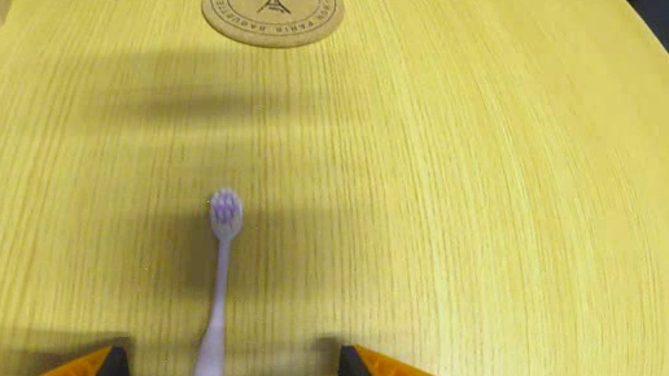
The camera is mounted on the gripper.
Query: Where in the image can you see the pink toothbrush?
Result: (208, 361)
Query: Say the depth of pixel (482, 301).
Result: 7.5 inches.
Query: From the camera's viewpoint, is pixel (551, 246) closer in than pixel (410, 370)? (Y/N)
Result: N.
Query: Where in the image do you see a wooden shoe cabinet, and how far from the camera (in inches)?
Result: No wooden shoe cabinet in view.
